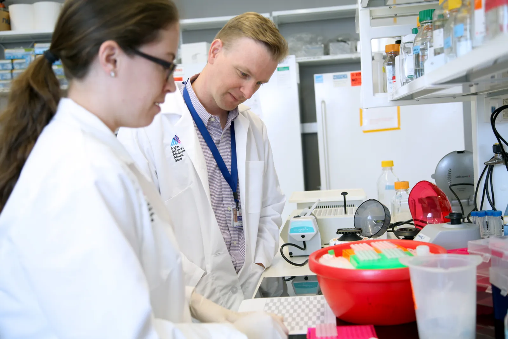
Prompt: Tell me the width of the red plastic cover at (428, 205) in the real world. Report lengths in cm.
Response: 12

Prompt: How long does the glass bottle at (423, 42) measure from end to end? Report lengths in cm.
Response: 18

Prompt: How far does the glass bottle at (423, 42) lie from the point of view of this shot? Report lengths in cm.
Response: 168

Prompt: In the actual world, the glass bottle at (423, 42) is how far from the blue lanyard at (214, 148)? Report lengths in cm.
Response: 72

